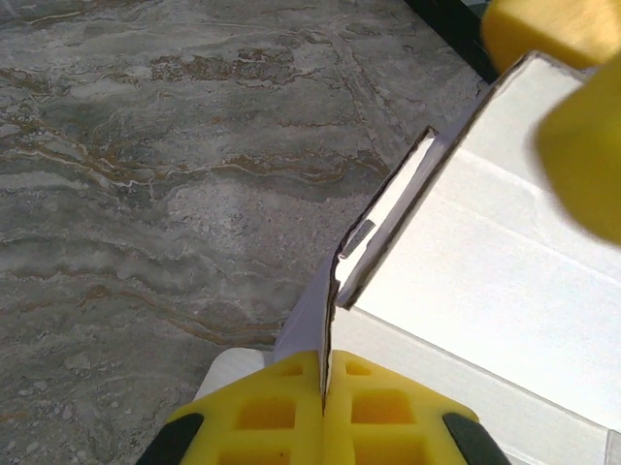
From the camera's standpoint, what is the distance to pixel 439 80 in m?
0.384

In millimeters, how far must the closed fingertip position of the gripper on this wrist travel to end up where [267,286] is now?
131

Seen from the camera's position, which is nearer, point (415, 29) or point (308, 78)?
point (308, 78)

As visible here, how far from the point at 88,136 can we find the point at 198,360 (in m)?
0.153

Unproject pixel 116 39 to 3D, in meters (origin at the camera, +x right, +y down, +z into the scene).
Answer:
(-0.146, -0.143, 0.277)

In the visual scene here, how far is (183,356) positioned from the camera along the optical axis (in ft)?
0.621

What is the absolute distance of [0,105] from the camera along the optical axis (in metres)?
0.223

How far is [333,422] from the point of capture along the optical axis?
0.199 ft

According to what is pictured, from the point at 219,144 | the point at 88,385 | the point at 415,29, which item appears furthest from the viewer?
the point at 415,29

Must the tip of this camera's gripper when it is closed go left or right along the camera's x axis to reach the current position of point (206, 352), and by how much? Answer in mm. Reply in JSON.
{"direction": "left", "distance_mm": 57}

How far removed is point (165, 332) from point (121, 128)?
13.6 centimetres

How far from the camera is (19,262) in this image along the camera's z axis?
0.186m

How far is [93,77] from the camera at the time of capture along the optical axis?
10.00 inches

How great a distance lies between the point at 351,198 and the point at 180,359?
153 millimetres

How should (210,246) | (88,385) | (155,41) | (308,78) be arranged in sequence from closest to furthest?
1. (88,385)
2. (210,246)
3. (155,41)
4. (308,78)

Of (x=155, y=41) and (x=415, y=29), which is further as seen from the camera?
(x=415, y=29)

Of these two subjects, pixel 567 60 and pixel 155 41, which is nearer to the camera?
pixel 567 60

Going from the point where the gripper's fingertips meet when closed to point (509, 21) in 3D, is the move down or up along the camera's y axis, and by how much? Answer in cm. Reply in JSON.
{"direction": "up", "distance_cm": 7.4}

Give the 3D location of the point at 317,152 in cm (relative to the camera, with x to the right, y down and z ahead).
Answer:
(0.2, -6.0, 28.4)

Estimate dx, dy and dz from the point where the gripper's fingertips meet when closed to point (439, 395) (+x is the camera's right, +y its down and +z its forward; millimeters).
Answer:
(21, -6, -25)

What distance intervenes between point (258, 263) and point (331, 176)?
3.54 inches

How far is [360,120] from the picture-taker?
0.317 m

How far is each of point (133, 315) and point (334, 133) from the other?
0.194m

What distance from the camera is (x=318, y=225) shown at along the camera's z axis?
253 mm

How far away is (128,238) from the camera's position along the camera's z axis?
0.209 metres

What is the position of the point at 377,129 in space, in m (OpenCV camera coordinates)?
(0.052, -0.087, 0.319)
